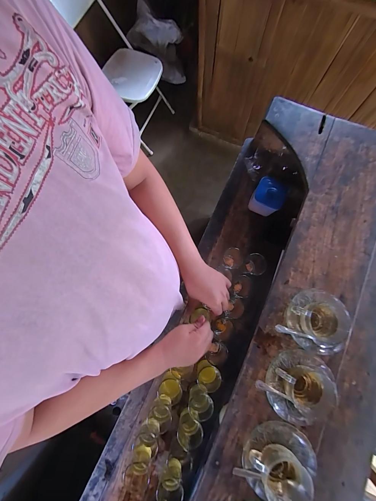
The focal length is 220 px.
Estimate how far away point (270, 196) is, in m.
0.635
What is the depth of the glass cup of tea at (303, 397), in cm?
44.6
